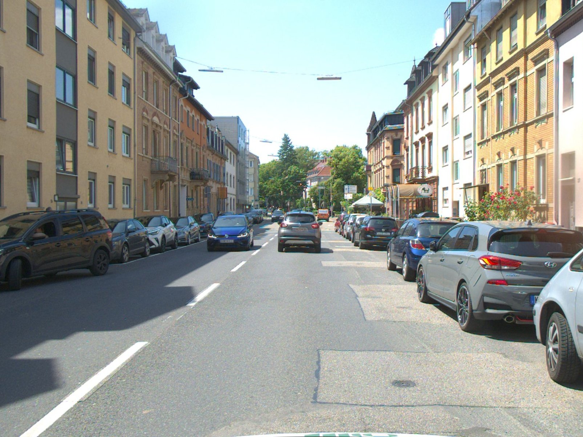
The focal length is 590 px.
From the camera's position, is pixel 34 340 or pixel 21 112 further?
pixel 21 112

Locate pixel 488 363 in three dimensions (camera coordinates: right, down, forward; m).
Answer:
(2.12, 1.49, 6.25)

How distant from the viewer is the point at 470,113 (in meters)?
33.5

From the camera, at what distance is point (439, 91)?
41.9m

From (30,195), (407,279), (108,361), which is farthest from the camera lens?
(30,195)

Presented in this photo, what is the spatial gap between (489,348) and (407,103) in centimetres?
4801

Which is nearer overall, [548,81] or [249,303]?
[249,303]

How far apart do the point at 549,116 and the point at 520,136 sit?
319cm

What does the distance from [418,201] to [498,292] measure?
44656 millimetres

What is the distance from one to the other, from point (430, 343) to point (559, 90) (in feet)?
55.6

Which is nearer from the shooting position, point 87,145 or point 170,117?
point 87,145

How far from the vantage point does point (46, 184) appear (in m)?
23.1

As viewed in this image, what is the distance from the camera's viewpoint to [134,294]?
1165 cm

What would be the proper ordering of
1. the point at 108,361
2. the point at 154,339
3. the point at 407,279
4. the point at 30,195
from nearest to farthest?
the point at 108,361
the point at 154,339
the point at 407,279
the point at 30,195

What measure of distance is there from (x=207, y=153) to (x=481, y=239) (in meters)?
55.4

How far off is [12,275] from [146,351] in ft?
23.6

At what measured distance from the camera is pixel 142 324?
27.0 feet

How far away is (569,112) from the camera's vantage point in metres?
20.1

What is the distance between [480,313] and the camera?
740cm

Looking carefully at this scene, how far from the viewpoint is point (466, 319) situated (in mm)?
7893

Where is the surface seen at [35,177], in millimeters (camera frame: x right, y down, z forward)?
(-9611, -1458, 22571)

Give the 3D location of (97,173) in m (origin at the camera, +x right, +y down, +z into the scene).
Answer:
(-9.33, -2.09, 28.81)

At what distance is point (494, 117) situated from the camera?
28.6 m
